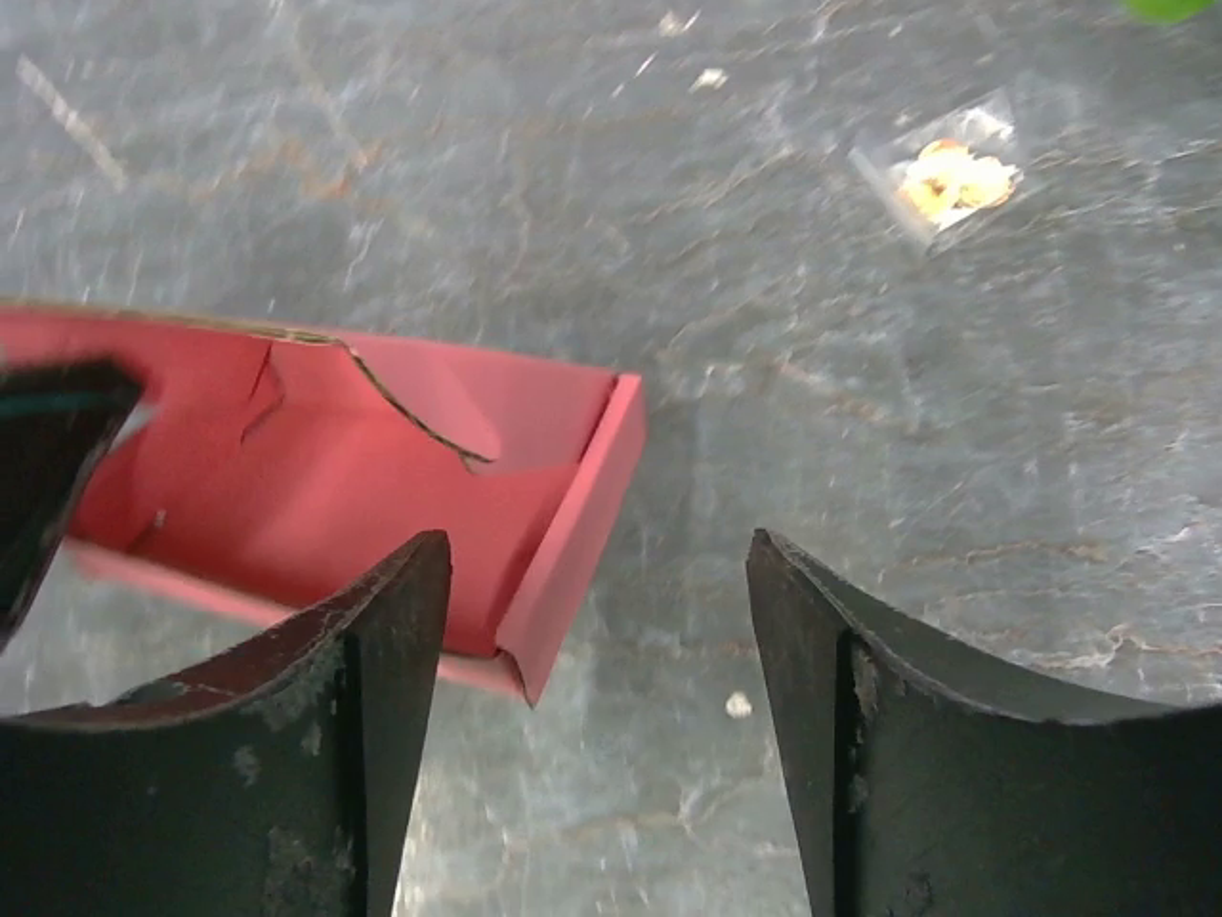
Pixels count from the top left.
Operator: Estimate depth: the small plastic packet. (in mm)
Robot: 234 mm
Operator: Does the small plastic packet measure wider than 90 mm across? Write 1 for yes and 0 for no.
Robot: 0
